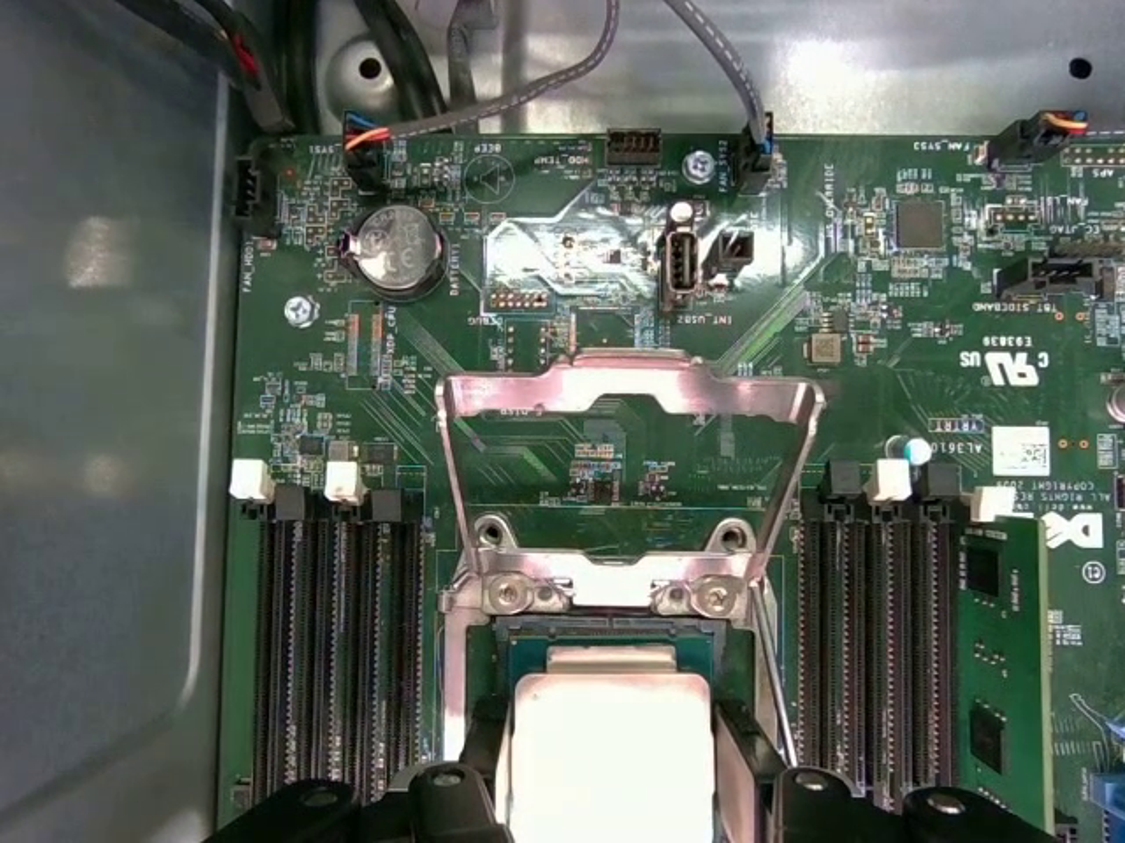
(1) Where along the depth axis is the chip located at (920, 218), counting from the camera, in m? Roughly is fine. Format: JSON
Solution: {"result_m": 0.16}
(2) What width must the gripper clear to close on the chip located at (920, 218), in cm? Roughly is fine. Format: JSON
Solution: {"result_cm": 1}
